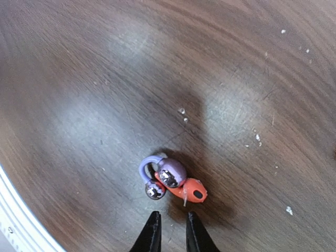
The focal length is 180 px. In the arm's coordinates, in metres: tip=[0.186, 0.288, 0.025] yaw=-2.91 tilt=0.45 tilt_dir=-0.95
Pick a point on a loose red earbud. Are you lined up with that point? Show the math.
Loose red earbud: at (194, 190)
Where the gripper would land: (178, 206)
Error right in the picture ≈ 0.010 m
Error up in the picture ≈ 0.016 m
Picture right, in the arm's axes = (cos(yaw), sin(yaw)) = (cos(-2.91), sin(-2.91)) = (-0.973, -0.230)
Picture up, in the arm's axes = (-sin(yaw), cos(yaw)) = (0.230, -0.973)
Move = error right × picture right + error up × picture up = 0.010 × (-0.973, -0.230) + 0.016 × (0.230, -0.973) = (-0.006, -0.018) m
Target = tip + move = (0.186, 0.288) + (-0.006, -0.018) = (0.180, 0.270) m
Distance to move = √((-0.006)² + (-0.018)²) = 0.019 m
Lined up (within 0.02 m)? 0.019 < 0.02, so yes
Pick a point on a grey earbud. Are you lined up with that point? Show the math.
Grey earbud: at (171, 174)
Where the gripper would land: (178, 206)
Error right in the picture ≈ -0.003 m
Error up in the picture ≈ 0.027 m
Picture right, in the arm's axes = (cos(yaw), sin(yaw)) = (cos(-2.91), sin(-2.91)) = (-0.973, -0.230)
Picture up, in the arm's axes = (-sin(yaw), cos(yaw)) = (0.230, -0.973)
Move = error right × picture right + error up × picture up = -0.003 × (-0.973, -0.230) + 0.027 × (0.230, -0.973) = (0.009, -0.026) m
Target = tip + move = (0.186, 0.288) + (0.009, -0.026) = (0.195, 0.262) m
Distance to move = √(0.009² + (-0.026)²) = 0.028 m
Lined up (within 0.02 m)? 0.028 ≥ 0.02, so no
